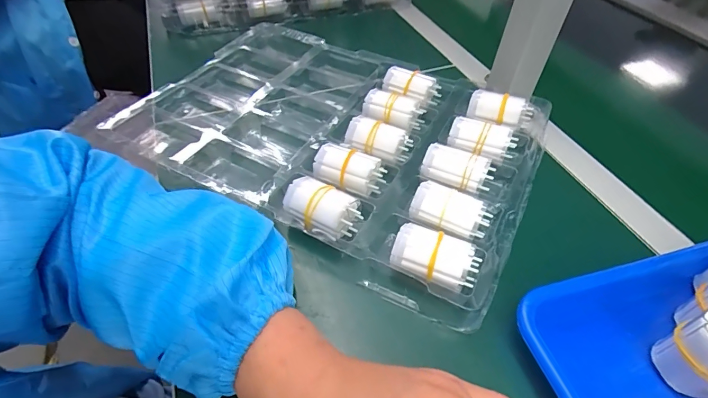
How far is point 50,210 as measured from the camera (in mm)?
219

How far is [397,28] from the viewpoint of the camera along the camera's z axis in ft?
2.290

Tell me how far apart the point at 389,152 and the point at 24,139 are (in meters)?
0.285

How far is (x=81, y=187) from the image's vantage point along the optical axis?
24.5 cm

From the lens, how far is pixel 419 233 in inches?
11.53

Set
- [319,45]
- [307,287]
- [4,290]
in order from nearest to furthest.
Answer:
[4,290], [307,287], [319,45]

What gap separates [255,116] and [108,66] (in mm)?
952

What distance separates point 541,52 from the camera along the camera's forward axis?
0.420 m

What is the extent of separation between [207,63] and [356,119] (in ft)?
0.739

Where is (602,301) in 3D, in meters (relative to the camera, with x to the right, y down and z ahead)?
(0.186, 0.076, 0.283)

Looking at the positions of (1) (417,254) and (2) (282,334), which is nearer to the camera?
(2) (282,334)

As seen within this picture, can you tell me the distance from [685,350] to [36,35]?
1.235 metres

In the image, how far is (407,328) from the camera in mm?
283

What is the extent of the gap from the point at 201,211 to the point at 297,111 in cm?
23.3

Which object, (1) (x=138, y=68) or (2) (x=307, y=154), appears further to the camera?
(1) (x=138, y=68)

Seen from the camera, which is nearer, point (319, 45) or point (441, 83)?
point (441, 83)

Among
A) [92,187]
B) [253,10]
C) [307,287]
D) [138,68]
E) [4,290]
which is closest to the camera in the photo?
[4,290]

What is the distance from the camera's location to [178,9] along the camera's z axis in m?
0.565

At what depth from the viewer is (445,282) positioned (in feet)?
0.929

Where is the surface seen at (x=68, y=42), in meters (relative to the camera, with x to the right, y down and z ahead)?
(-0.674, -0.369, 0.897)

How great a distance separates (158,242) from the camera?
0.228m

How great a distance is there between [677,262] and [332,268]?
271 millimetres

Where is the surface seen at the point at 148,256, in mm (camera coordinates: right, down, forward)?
(-122, 34, 226)
